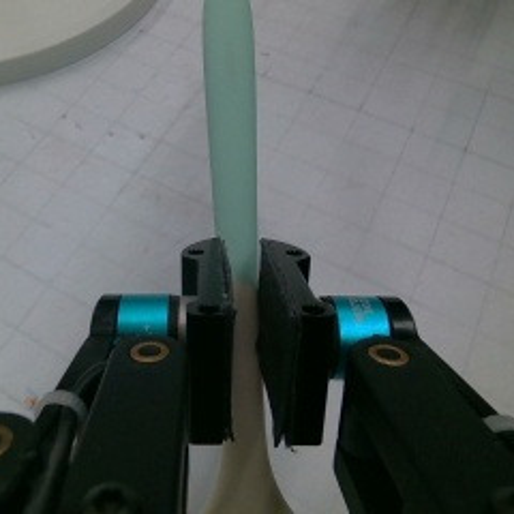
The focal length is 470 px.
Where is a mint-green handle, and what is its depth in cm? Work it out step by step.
Pixel: (230, 80)
Opposite edges: (209, 144), (256, 142)
Apparent size = sqrt((256 - 209)^2 + (144 - 142)^2) = 47 px
Real size ≈ 1.1 cm
Depth = focal length * real size / apparent size = 470 * 1.1 / 47 = 11.0 cm
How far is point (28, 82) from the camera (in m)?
0.224
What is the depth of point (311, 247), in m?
0.178
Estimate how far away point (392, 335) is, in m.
0.075
